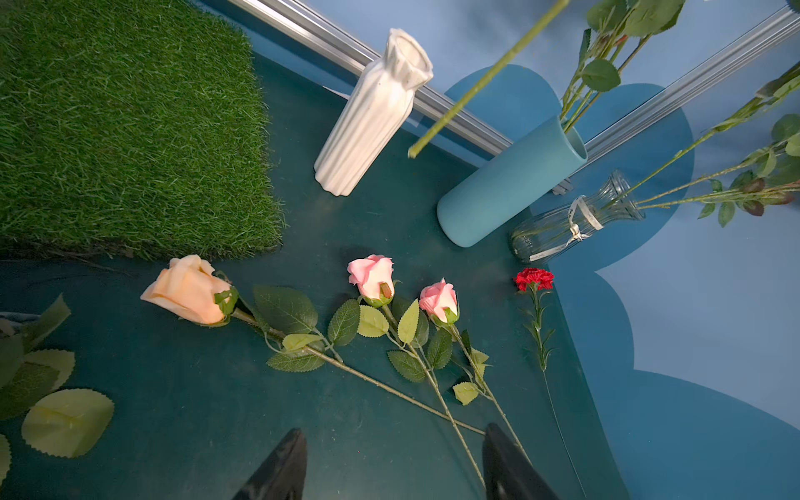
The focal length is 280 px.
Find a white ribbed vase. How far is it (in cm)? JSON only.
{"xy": [373, 111], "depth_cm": 26.9}
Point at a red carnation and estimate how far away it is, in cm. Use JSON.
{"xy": [534, 278], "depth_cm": 53.4}
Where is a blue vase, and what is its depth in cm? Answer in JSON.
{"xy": [510, 182], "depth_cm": 38.7}
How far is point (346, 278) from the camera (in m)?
0.336
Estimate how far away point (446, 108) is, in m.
0.461
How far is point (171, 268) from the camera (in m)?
0.205
